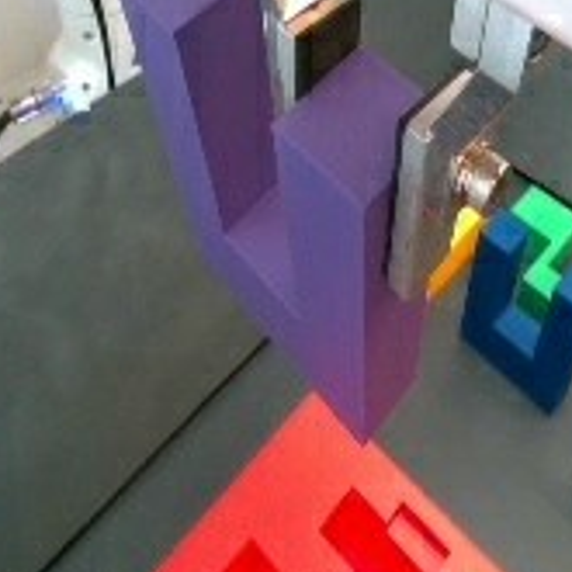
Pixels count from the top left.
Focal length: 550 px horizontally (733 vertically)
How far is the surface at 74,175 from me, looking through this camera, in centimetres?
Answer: about 44.0 centimetres
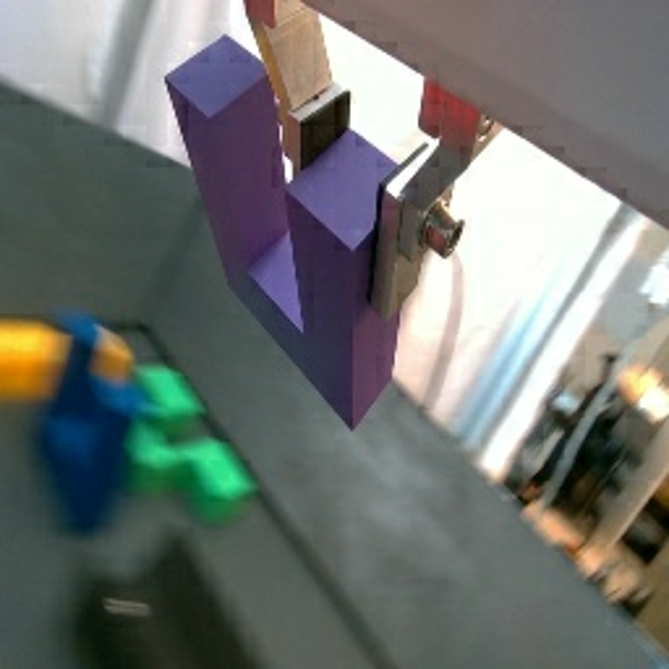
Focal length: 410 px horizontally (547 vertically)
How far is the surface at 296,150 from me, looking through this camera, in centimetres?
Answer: about 12.9 centimetres
